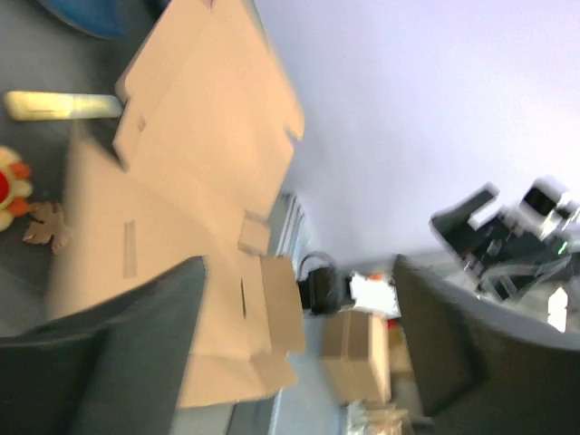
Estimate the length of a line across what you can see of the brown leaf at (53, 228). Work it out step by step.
Real span ≈ 3.3 cm
Endpoints: (31, 223), (71, 232)
Span in the image = √((71 − 31)² + (232 − 223)²) = 41 px
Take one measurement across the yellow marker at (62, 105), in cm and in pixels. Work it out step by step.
Real span ≈ 2.3 cm
Endpoints: (62, 93), (62, 119)
Span in the image = 119 − 93 = 26 px
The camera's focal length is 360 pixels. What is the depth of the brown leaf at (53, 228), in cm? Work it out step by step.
Depth = focal length × real span ÷ span in the image = 360 × 3.3 ÷ 41 = 29.0 cm
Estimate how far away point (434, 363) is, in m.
0.103
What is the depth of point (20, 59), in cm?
30.1
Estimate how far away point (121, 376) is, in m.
0.082
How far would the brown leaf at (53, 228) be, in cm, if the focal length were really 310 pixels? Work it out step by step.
Depth = focal length × real span ÷ span in the image = 310 × 3.3 ÷ 41 = 25.0 cm
